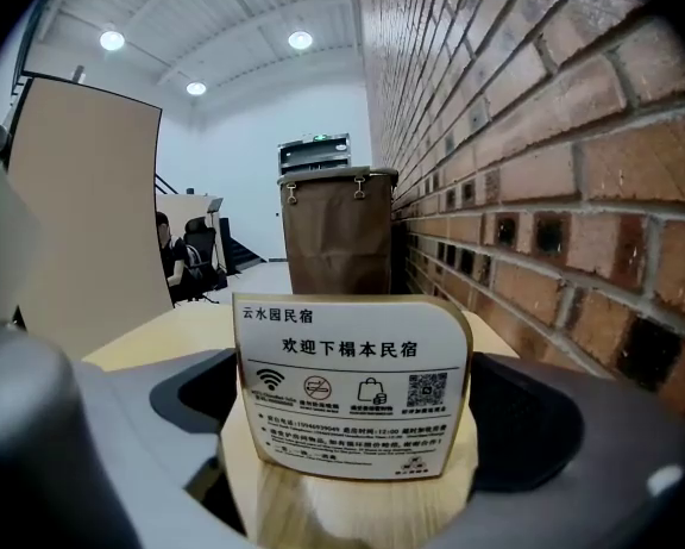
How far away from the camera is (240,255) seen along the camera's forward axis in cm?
418.0

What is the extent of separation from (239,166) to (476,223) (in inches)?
218.07

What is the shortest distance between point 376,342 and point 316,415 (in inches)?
1.94

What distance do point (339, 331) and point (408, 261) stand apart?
746mm

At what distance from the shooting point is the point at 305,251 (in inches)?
23.63

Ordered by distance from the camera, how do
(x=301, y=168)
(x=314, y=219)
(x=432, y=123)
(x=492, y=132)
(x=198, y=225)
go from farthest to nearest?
1. (x=301, y=168)
2. (x=198, y=225)
3. (x=314, y=219)
4. (x=432, y=123)
5. (x=492, y=132)

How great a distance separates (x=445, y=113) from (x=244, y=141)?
18.135ft

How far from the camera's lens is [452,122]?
0.246 meters

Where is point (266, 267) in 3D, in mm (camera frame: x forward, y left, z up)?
(4117, 1804, 161)

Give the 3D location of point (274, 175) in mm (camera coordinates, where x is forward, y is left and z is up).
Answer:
(3999, 1737, 2458)

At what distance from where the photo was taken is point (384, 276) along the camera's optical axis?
1.921 feet

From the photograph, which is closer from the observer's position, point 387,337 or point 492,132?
point 387,337

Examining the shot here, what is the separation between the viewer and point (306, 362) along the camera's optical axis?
0.077 m

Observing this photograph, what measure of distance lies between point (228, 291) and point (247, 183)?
3.083m

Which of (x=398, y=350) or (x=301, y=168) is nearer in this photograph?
(x=398, y=350)

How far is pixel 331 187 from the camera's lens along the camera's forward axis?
0.519 meters

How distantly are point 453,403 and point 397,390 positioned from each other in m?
0.029

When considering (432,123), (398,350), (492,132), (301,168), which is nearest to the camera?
(398,350)

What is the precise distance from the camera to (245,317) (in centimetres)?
8.4

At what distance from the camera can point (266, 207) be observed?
4.263m

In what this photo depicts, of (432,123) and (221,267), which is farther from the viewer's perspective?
(221,267)

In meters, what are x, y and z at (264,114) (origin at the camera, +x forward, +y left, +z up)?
(3.511, 2.089, 4.128)

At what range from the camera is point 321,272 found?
604 millimetres
